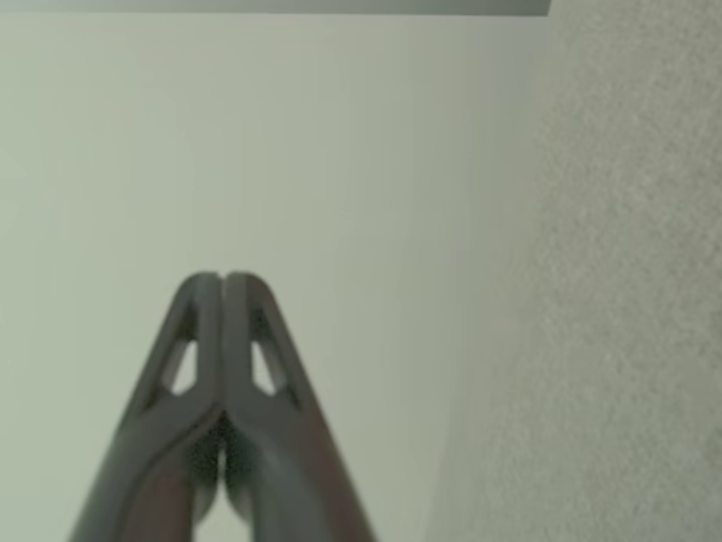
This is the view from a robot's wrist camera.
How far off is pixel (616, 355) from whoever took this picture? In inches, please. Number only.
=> 11.1
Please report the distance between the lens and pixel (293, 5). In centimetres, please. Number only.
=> 65.6
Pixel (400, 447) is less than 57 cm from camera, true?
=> No
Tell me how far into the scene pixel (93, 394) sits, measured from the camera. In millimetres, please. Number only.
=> 893
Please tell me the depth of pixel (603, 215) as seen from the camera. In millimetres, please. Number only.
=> 297
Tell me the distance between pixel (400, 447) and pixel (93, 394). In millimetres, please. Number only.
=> 393
